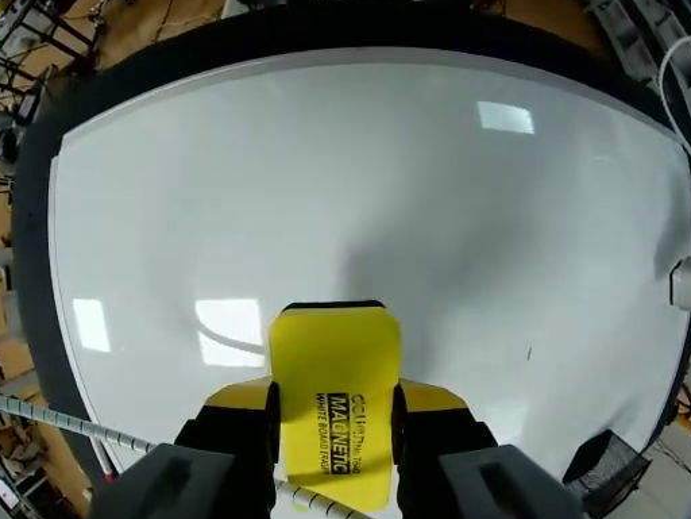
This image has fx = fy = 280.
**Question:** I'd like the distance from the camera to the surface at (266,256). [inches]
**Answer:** 7.0 inches

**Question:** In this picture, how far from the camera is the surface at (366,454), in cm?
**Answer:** 8.9 centimeters

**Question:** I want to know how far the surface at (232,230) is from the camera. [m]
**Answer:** 0.177 meters

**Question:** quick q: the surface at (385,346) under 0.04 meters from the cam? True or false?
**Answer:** false

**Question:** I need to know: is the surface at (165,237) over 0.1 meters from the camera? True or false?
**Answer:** true

